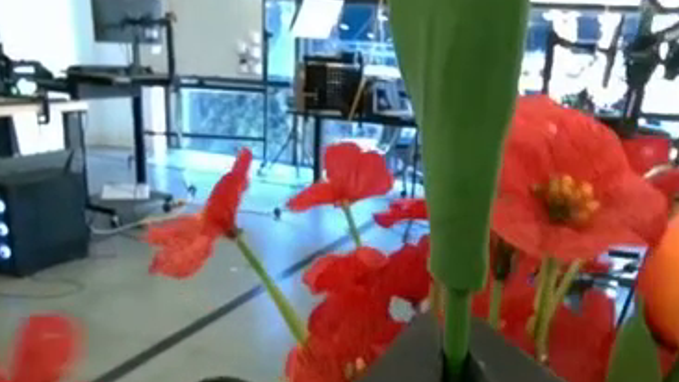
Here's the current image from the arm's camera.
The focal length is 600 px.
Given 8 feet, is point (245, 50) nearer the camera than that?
No.
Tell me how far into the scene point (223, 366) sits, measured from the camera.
I'd estimate 7.5 feet.
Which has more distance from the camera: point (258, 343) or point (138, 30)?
Point (138, 30) is more distant.
